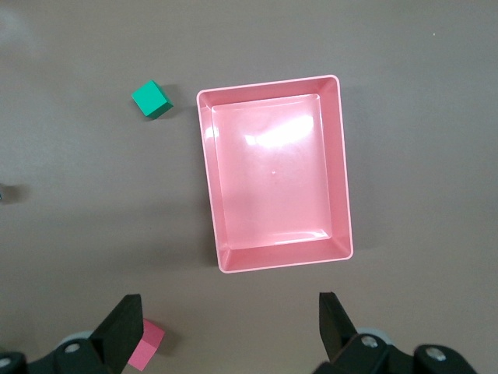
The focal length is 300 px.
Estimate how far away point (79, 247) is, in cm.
63.0
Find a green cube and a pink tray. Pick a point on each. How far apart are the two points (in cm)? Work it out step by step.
Green cube: at (152, 101), depth ~ 54.5 cm
Pink tray: at (274, 136), depth ~ 59.8 cm
Difference across the image ~ 23.1 cm
Depth difference = 59.8 - 54.5 = 5.3 cm
Distance = sqrt(difference across the image**2 + depth difference**2) = sqrt(23.1**2 + 5.3**2) = 23.7 cm
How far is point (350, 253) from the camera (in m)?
0.53
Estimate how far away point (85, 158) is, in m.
0.61
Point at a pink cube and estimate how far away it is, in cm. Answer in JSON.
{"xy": [149, 343], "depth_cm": 60.1}
